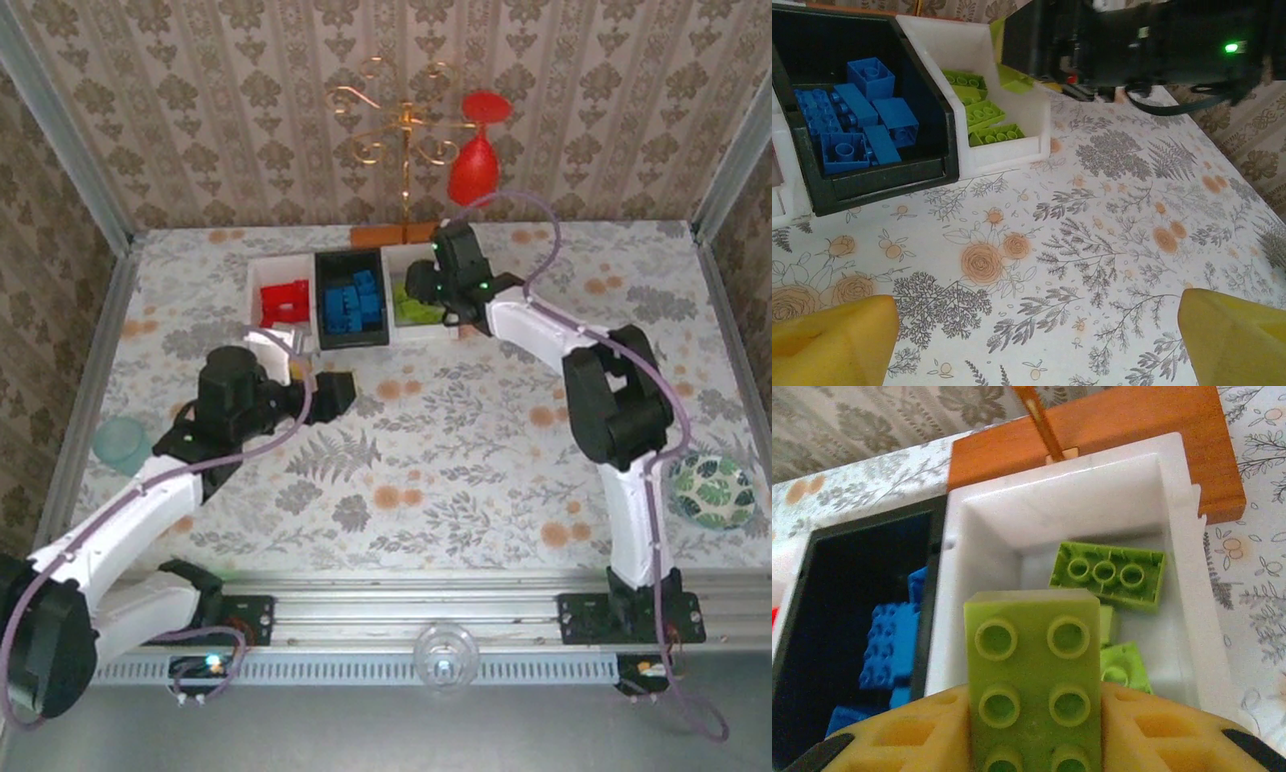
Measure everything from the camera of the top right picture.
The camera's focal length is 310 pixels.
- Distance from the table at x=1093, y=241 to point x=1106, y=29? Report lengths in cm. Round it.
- approximately 22 centimetres
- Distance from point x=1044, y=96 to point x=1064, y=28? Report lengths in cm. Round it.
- approximately 13 centimetres
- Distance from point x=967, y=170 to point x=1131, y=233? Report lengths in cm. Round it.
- approximately 23 centimetres
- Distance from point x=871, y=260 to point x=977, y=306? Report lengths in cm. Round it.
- approximately 10 centimetres
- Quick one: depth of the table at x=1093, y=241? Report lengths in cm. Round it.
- approximately 37 centimetres
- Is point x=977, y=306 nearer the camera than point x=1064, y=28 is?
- nope
